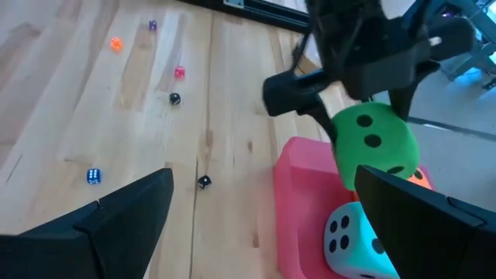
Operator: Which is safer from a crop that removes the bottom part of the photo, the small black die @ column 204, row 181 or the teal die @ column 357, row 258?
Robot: the small black die
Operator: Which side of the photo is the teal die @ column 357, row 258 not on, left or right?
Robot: left
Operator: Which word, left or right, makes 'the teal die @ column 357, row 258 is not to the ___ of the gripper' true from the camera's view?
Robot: left
